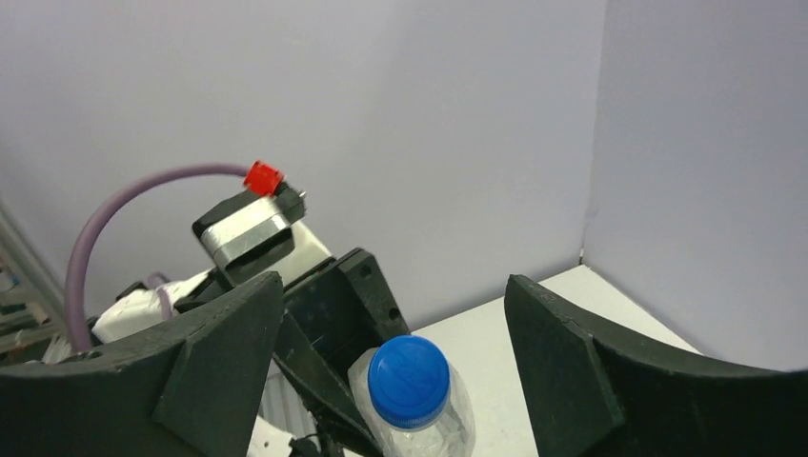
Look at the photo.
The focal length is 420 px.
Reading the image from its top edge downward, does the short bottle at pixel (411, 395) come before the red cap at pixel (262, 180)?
no
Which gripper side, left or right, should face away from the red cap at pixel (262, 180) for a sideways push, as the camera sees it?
right
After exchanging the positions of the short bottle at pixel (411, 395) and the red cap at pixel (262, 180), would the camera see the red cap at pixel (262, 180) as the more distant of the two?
no
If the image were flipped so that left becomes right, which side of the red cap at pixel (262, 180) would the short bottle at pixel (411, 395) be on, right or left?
left
